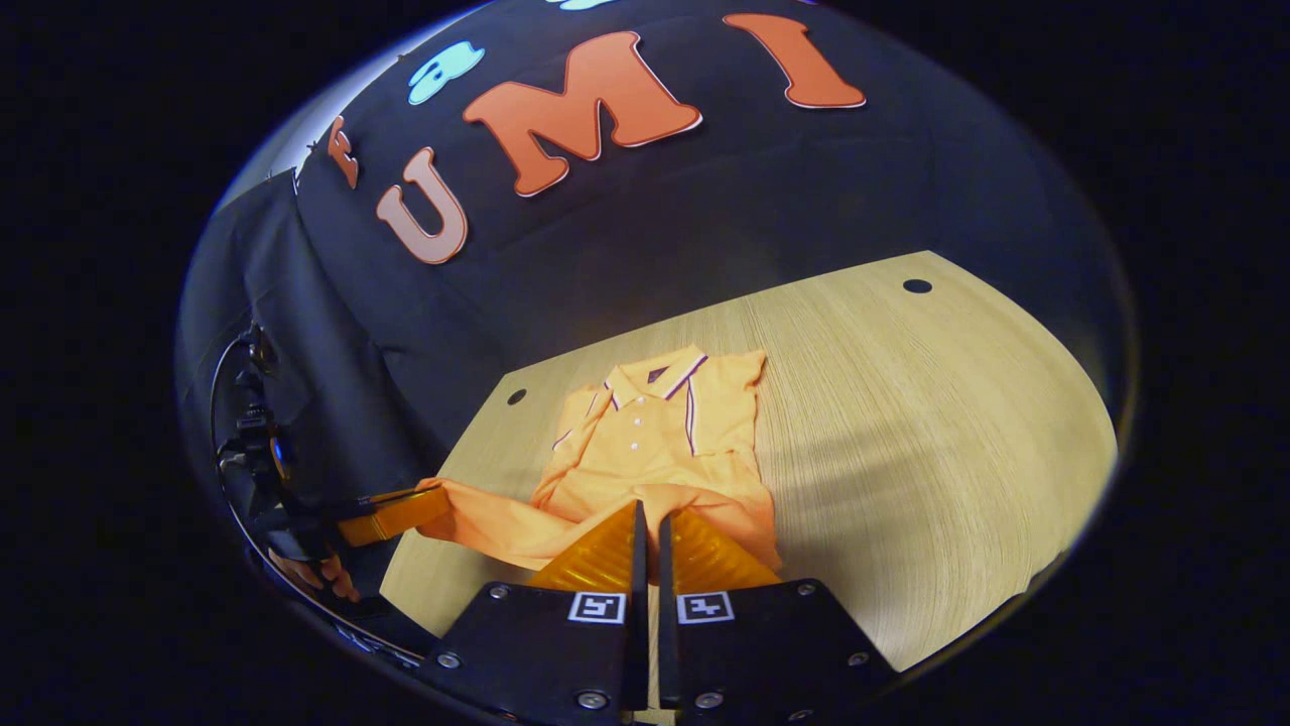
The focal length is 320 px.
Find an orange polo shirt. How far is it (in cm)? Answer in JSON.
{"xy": [651, 445], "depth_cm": 37.5}
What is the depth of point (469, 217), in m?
0.507
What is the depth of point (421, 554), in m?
0.348
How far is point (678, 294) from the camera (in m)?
0.608
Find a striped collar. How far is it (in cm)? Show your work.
Pixel: (629, 384)
Opposite edges: (610, 392), (700, 365)
Apparent span = √((700 - 610)² + (392 - 365)²) = 94 px
True span ≈ 14.7 cm
Depth = focal length × true span / apparent span = 320 × 14.7 / 94 = 50.0 cm
